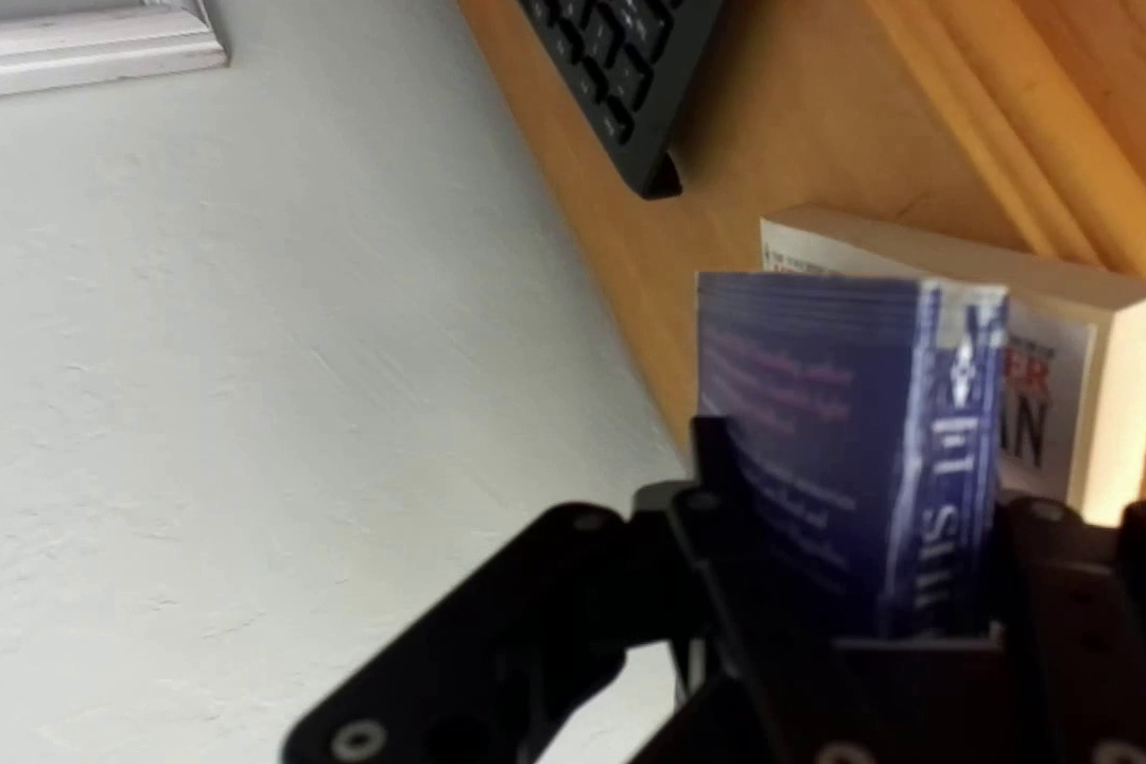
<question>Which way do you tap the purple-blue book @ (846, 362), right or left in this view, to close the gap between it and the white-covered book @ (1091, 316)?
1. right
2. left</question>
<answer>1</answer>
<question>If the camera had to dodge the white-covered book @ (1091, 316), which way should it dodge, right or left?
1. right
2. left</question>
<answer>2</answer>
